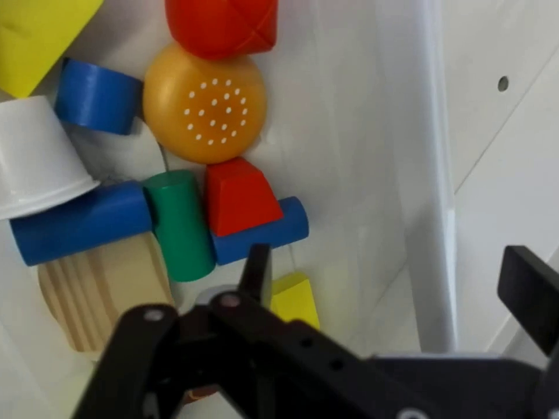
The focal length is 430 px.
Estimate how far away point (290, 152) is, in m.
0.292
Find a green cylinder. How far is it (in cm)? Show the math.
Location: (173, 195)
Opposite edges: (166, 172), (193, 280)
Apparent span = sqrt((193 - 166)^2 + (280 - 172)^2) = 111 px
Real span ≈ 6.4 cm
Distance = focal length * real span / apparent span = 430 * 6.4 / 111 = 24.8 cm
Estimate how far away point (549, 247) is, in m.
0.310
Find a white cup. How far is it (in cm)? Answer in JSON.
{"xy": [7, 149], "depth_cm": 17.5}
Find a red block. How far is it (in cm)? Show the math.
Location: (243, 205)
Opposite edges: (228, 161), (248, 228)
Apparent span = sqrt((248 - 228)^2 + (228 - 161)^2) = 70 px
Real span ≈ 4.2 cm
Distance = focal length * real span / apparent span = 430 * 4.2 / 70 = 25.8 cm
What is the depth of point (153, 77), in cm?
22.3
